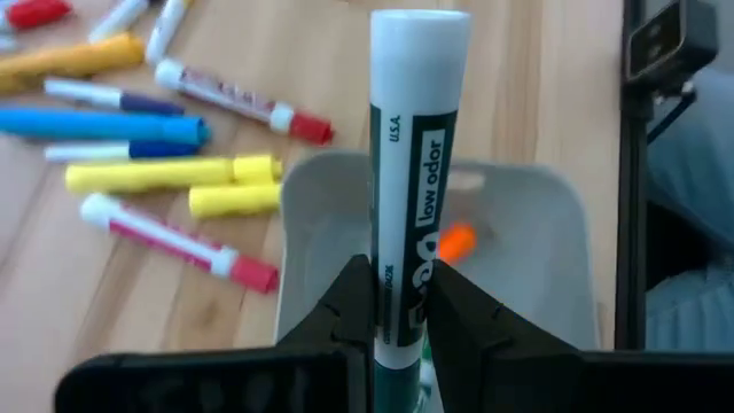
Measured from the camera, the green-and-white marker at <412, 185> is 7.3 centimetres away.
From the lens, the spot at <80, 199> is about 22.7 centimetres away.
The camera depth at the spot at <43, 127> is 22.3 centimetres.
